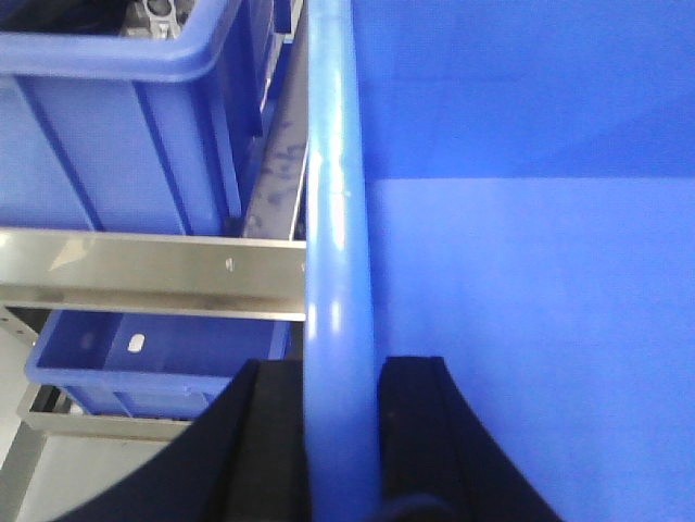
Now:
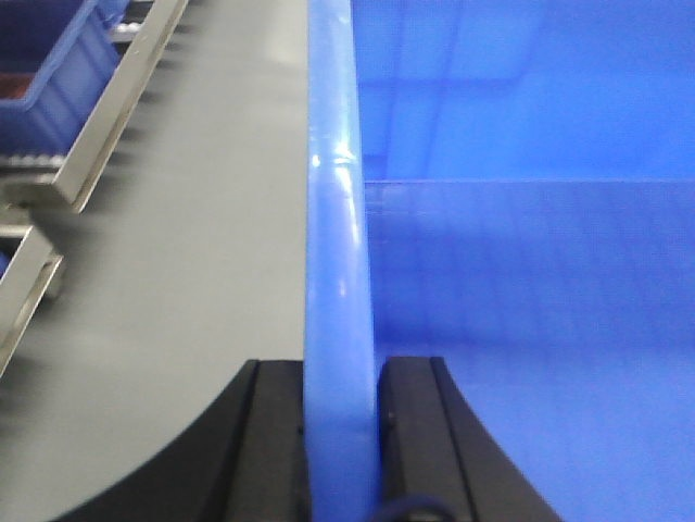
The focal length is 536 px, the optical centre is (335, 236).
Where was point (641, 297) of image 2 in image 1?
[642, 294]
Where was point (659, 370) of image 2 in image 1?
[660, 367]
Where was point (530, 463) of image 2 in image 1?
[531, 461]
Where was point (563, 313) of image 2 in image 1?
[563, 311]
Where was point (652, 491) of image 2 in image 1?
[653, 488]
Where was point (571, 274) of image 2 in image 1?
[572, 272]
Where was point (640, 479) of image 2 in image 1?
[641, 476]
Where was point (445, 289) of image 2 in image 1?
[446, 287]
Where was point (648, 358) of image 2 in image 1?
[649, 355]
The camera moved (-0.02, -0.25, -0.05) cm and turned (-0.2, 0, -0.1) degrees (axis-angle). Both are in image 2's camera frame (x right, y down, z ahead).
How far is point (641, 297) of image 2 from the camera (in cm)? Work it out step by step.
Same point in image 1: (642, 294)
Lens distortion: small
Without the rotation = (642, 294) rotated by (0.2, 0, 0.1) degrees = (642, 293)
Disparity in y = 293 - 297 = -4 px, too small to triangulate
Depth ≈ 31.8 cm
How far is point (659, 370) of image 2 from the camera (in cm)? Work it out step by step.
Same point in image 1: (660, 367)
Lens distortion: small
Without the rotation = (660, 367) rotated by (0.2, 0, 0.1) degrees = (659, 366)
Disparity in y = 366 - 370 = -4 px, too small to triangulate
Depth ≈ 29.2 cm
